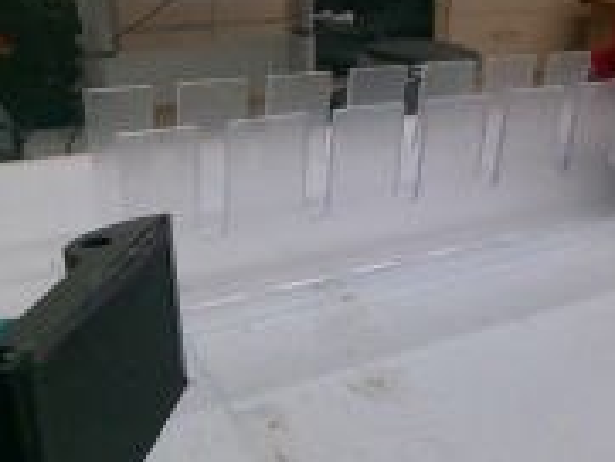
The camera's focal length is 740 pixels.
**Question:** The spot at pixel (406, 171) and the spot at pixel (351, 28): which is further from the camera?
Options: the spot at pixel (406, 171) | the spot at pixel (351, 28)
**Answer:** the spot at pixel (351, 28)

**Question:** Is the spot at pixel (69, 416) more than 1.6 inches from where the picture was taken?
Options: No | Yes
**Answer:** Yes

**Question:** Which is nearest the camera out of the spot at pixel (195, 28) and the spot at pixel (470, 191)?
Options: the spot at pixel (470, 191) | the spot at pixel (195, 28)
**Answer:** the spot at pixel (470, 191)

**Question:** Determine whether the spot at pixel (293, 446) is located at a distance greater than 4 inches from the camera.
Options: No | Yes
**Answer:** Yes

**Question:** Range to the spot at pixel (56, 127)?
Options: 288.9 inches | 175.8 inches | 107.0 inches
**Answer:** 107.0 inches

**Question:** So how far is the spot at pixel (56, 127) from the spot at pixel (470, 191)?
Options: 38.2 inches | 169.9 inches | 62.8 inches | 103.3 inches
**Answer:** 103.3 inches

